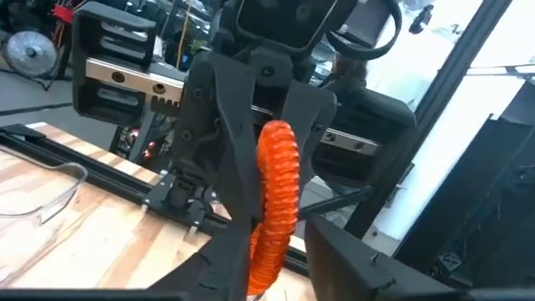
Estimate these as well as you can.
- Estimate the distance from the fingertips to the red-orange spring keychain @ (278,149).
- 2.8 centimetres
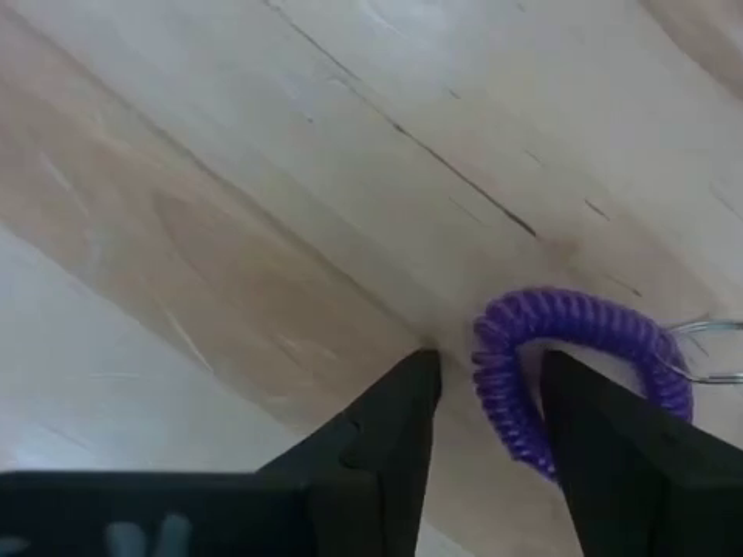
- Estimate the distance from the fingertips to the purple coil.
- 1.8 centimetres
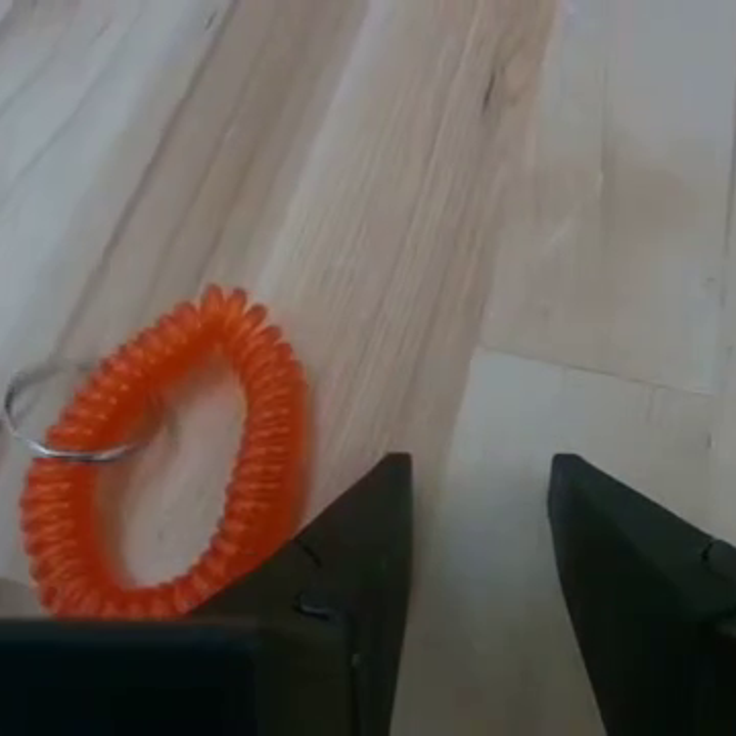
- Estimate the distance from the fingertips to the red-orange spring keychain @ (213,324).
- 5.3 centimetres
